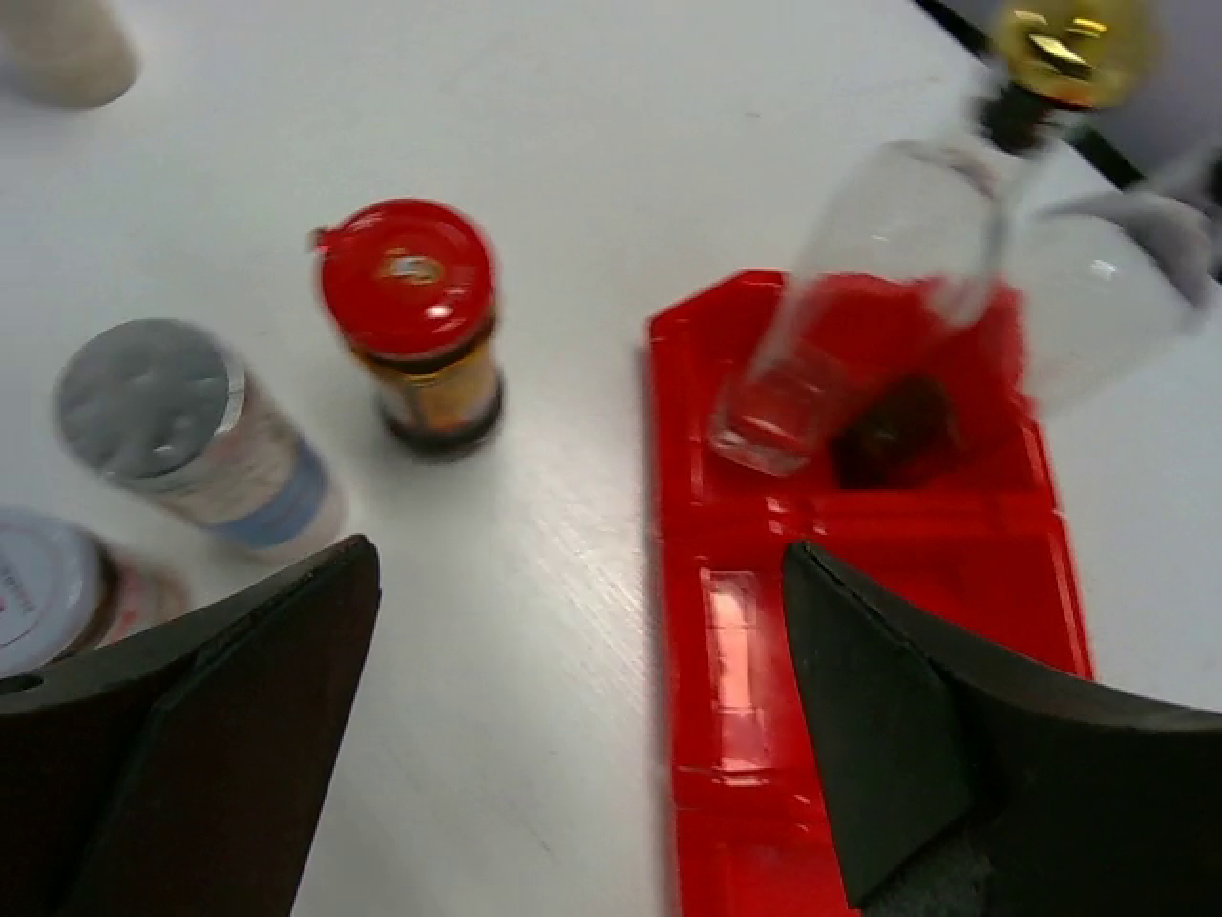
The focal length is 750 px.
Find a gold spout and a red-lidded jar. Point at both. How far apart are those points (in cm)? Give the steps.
Gold spout: at (1074, 52), depth ≈ 16.7 cm
Red-lidded jar: at (411, 316), depth ≈ 27.1 cm
Gap in the image plane ≈ 18.1 cm
Depth gap = 27.1 - 16.7 = 10.4 cm
Total distance = sqrt(gap in the image plane^2 + depth gap^2) = sqrt(18.1^2 + 10.4^2) = 20.9 cm
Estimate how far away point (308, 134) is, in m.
0.45
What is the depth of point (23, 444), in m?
0.37
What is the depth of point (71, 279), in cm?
40.3
